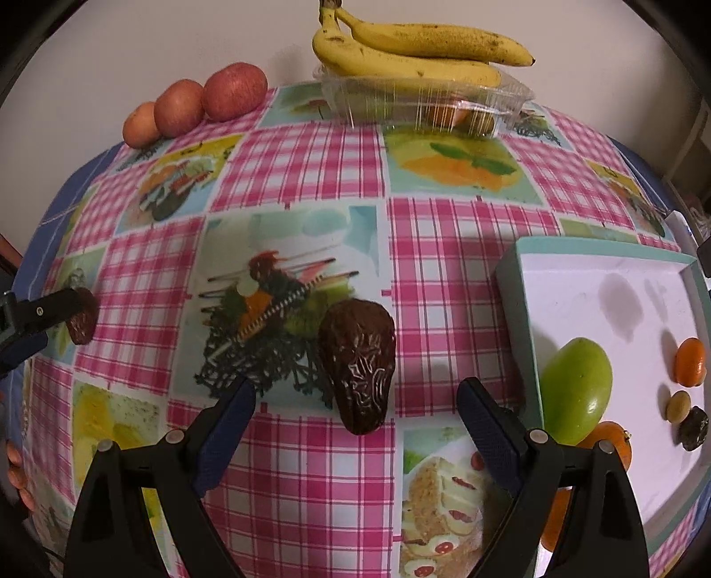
[request] If a crop box centered on the larger dark brown fruit at pixel (356, 332) were slid until it was centered on the green fruit at pixel (576, 382), would it slide right or left?
A: right
B: left
[reply] A
[request] Which side of the larger dark brown fruit at pixel (356, 332) is the midpoint between the green fruit at pixel (576, 382) and the larger dark brown fruit at pixel (356, 332), right or left?
A: right
B: left
[reply] A
